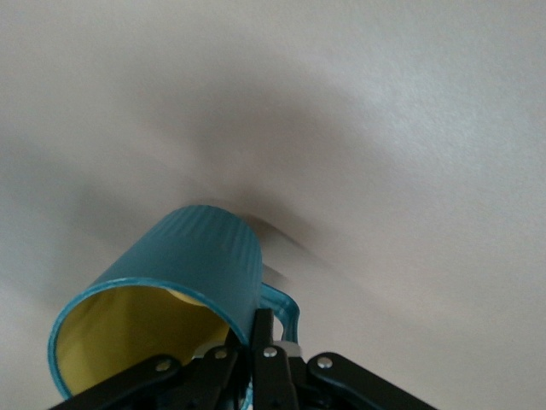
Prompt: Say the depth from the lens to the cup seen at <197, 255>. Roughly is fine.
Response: 141 mm.

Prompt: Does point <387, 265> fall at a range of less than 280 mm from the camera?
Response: Yes.

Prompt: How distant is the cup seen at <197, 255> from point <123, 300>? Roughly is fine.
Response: 73 mm.

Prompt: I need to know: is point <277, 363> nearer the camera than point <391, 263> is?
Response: Yes.

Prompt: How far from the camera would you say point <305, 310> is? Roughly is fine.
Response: 241 mm.

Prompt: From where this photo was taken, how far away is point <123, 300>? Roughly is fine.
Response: 183 mm.

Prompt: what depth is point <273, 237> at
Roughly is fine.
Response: 227 mm.

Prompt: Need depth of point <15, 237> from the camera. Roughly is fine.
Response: 261 mm.

